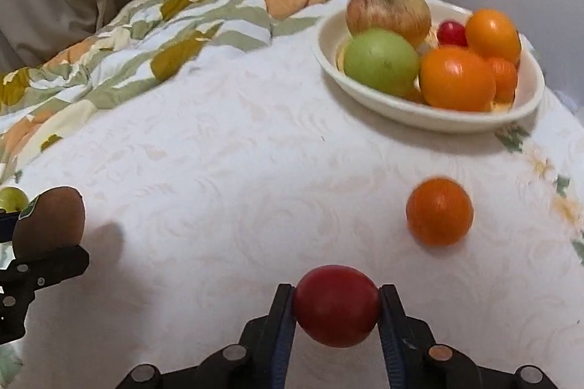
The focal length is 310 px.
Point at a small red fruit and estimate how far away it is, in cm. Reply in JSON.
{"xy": [336, 306], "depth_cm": 10.0}
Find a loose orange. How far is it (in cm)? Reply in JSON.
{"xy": [440, 212], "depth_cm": 14.7}
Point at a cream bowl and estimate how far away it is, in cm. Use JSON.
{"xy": [434, 116], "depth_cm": 17.1}
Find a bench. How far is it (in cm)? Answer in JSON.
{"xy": [233, 176], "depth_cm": 19.7}
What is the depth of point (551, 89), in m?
0.622
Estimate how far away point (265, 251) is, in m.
0.171
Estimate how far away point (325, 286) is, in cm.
10.4
